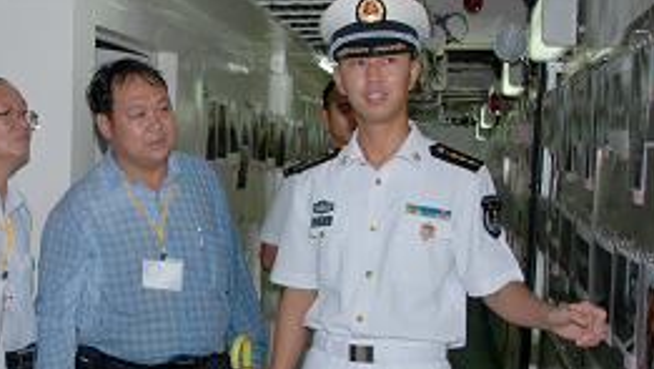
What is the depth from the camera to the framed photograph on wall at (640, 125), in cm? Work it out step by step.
Opposite edges: (641, 46), (633, 204)
True span across the line of sight ≈ 37.1 cm
Span in pixels = √((641 − 633)² + (204 − 46)²) = 158 px
Focal length ≈ 990 px
Depth = focal length × true span / span in pixels = 990 × 37.1 / 158 = 232.5 cm
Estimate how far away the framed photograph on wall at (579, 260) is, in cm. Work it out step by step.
Opposite edges: (579, 231), (577, 300)
True span across the line of sight ≈ 22.3 cm
Span in pixels = √((579 − 577)² + (300 − 231)²) = 69 px
Depth = focal length × true span / span in pixels = 990 × 22.3 / 69 = 320.0 cm
